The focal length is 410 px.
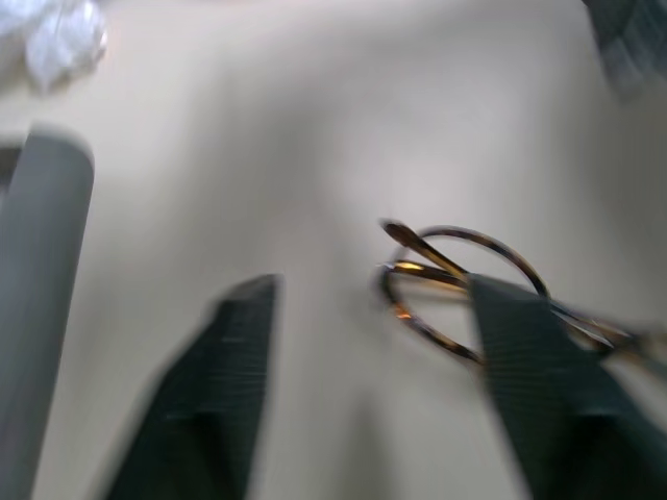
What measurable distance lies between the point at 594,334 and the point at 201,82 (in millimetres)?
222

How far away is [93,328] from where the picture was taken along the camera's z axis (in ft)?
0.511

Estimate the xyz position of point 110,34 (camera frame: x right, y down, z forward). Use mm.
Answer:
(-145, -141, 264)

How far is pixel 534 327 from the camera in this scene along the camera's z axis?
74mm

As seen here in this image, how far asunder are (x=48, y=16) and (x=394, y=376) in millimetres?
270

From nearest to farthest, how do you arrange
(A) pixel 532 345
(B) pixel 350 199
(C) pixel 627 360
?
(A) pixel 532 345, (C) pixel 627 360, (B) pixel 350 199

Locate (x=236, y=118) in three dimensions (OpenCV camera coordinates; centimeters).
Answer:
(-5.1, -6.9, 21.1)

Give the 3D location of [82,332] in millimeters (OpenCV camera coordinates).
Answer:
(-96, 31, 156)

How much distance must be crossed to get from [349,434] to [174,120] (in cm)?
17.9

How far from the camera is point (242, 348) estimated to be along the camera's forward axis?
0.072 metres

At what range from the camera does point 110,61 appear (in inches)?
9.84

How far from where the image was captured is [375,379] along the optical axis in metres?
0.132

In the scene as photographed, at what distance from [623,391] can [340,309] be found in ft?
0.301

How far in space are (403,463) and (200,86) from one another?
21.0 cm

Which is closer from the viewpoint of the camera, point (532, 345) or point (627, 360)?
point (532, 345)

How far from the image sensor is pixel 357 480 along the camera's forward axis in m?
0.116

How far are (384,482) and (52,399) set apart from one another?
113 millimetres

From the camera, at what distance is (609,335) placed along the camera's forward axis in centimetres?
13.1

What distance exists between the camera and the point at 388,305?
5.69 inches

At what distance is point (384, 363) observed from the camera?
5.29 inches

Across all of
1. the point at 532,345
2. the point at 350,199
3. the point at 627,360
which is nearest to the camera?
the point at 532,345

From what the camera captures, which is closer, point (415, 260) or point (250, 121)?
point (415, 260)

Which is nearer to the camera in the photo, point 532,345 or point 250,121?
point 532,345
